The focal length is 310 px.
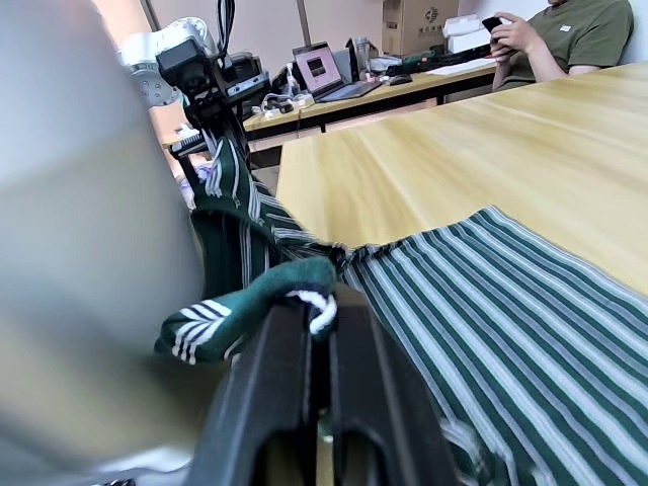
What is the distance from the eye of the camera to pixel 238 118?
11.98 inches

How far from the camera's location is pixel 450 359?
0.247 meters

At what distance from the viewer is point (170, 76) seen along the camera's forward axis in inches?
10.34

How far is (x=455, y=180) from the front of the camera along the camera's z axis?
502 millimetres

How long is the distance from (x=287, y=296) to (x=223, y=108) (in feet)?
0.908

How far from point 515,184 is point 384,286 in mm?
280

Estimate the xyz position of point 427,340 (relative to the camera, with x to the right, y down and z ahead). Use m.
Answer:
(0.089, 0.067, 0.266)

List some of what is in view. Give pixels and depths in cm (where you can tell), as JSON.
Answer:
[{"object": "bunched hem", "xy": [273, 295], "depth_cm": 8.1}, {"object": "laptop", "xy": [319, 72]}]

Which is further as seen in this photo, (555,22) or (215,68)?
(555,22)

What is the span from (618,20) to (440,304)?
1.214 meters

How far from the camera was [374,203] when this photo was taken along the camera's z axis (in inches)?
19.57

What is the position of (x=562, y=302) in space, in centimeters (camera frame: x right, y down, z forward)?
(20.3, 3.3, 26.3)

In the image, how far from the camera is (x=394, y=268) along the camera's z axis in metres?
0.356

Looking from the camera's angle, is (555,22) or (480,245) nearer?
(480,245)

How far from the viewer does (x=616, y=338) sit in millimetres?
224

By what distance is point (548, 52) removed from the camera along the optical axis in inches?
36.69

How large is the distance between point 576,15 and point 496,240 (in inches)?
43.44

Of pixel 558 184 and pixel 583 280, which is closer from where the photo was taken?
pixel 583 280
